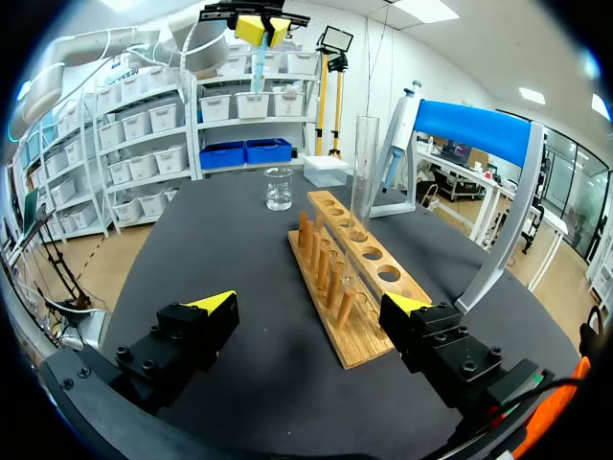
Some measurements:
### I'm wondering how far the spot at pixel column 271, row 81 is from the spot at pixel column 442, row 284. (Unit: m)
2.014

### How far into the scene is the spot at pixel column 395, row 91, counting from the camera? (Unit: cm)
225.1

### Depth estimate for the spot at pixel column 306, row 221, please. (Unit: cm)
28.2

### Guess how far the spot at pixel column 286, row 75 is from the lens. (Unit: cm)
142.3

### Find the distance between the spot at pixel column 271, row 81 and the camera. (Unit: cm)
154.7

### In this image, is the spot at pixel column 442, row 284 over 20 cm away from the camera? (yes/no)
Yes

